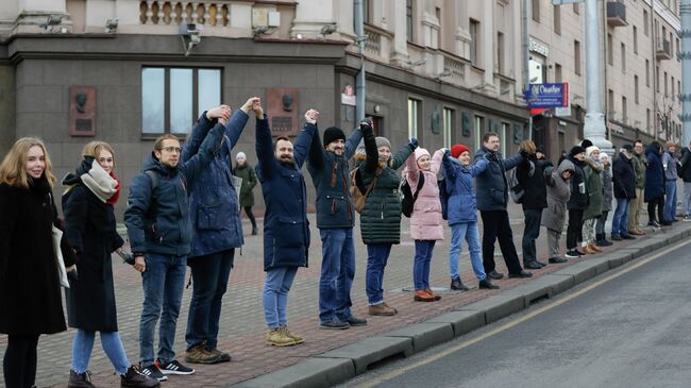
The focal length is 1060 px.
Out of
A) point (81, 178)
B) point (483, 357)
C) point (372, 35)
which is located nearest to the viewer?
point (81, 178)

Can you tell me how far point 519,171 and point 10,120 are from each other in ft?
49.0

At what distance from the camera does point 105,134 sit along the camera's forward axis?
80.8ft

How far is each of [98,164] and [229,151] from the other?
134cm

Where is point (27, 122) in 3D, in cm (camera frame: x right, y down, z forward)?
(-735, -164, 2445)

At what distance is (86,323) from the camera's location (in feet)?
22.1

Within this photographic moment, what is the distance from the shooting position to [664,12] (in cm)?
6291

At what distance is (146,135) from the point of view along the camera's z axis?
2486 cm

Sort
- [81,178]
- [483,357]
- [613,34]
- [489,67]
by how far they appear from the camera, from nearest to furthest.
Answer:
1. [81,178]
2. [483,357]
3. [489,67]
4. [613,34]

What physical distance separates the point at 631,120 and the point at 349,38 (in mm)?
32046

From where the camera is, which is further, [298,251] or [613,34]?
[613,34]

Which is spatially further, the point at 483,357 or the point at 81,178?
the point at 483,357

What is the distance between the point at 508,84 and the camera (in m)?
39.2

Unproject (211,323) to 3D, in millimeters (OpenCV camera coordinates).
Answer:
(-1012, 976, 7973)

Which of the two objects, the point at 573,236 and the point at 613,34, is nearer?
the point at 573,236

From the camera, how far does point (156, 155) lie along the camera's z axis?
7.27m

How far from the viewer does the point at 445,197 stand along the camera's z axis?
12414 millimetres

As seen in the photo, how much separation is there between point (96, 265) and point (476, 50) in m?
31.1

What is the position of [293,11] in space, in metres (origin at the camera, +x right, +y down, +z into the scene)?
(-1.26, -4.48, 25.97)

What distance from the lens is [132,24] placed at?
24.6 metres

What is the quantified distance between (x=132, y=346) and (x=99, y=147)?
2564 mm

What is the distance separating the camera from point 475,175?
12703 mm

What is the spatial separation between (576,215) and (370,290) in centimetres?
671
